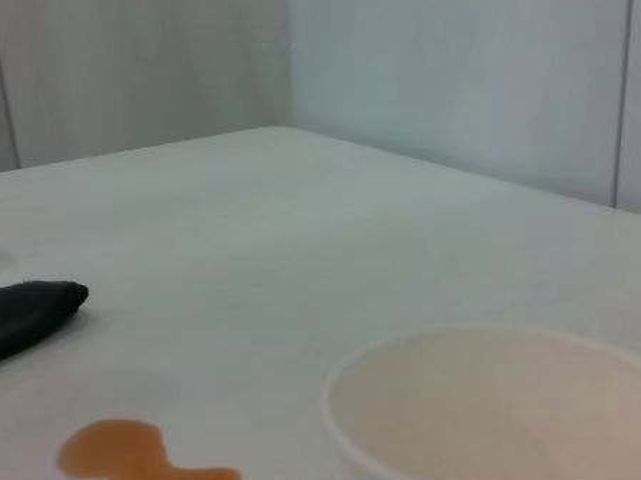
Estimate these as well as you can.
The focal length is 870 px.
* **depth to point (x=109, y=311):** 0.46m
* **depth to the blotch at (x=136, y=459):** 0.33m
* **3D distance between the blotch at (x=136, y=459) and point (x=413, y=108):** 0.44m
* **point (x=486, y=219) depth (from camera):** 0.56m
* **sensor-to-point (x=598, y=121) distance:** 0.56m
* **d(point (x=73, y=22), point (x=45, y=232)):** 0.75m
